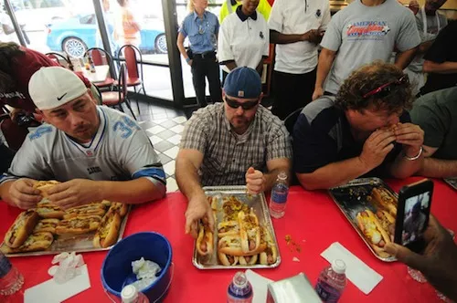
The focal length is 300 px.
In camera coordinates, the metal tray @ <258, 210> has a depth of 1070 mm.
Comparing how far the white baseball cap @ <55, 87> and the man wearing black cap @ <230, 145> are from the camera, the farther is the man wearing black cap.
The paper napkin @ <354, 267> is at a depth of 862 mm.
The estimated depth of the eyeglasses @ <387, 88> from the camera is 1013 mm.
